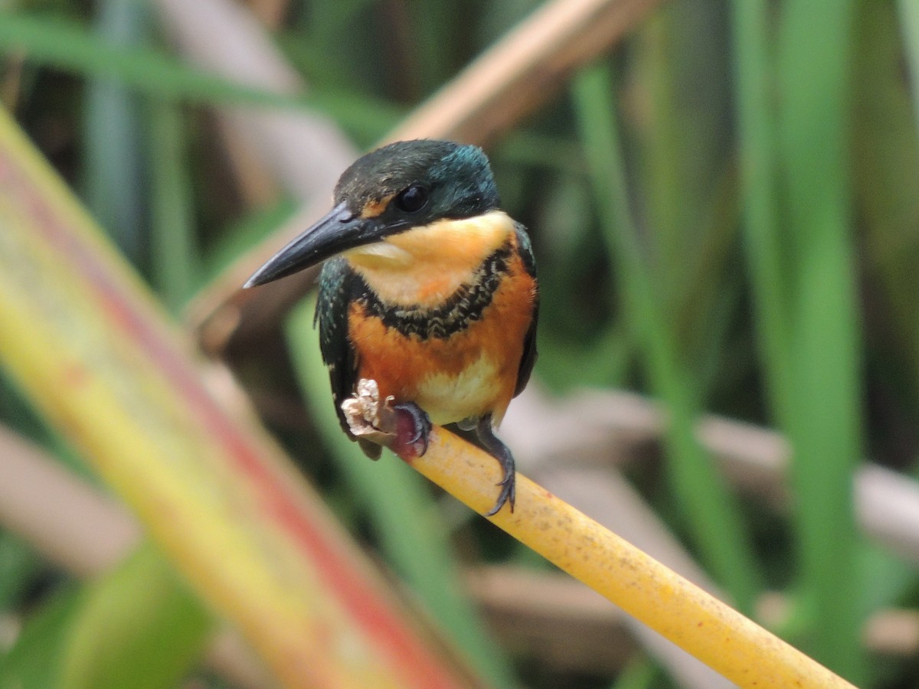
### Estimate the small perched bird's real width, not how big it looks in the image. [inches]
around 1.7 inches

